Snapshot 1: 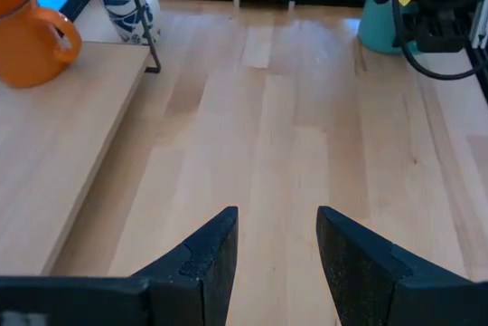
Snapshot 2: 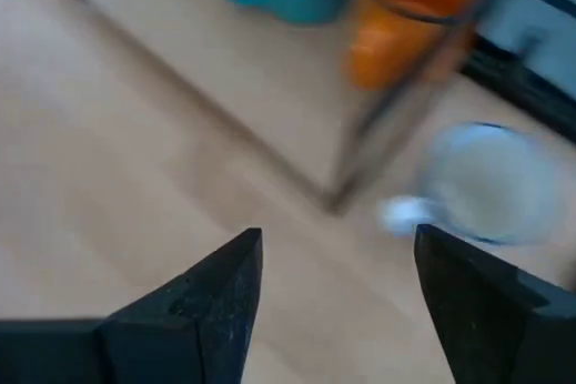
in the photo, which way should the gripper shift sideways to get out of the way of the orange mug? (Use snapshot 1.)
Right.
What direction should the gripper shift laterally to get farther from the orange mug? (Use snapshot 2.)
Left.
